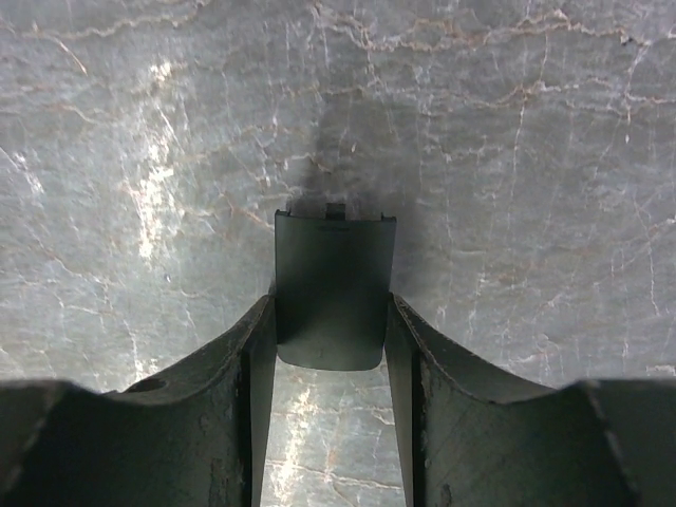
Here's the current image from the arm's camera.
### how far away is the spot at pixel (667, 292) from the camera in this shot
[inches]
6.3 in or so.

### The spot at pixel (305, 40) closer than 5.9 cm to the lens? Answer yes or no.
No.

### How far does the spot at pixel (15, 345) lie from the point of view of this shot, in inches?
I'd say 6.1 in.

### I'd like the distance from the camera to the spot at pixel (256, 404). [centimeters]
About 10.5 cm.

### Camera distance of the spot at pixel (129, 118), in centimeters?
Roughly 12.6 cm.

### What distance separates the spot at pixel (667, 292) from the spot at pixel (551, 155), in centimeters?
I get 7.8 cm.

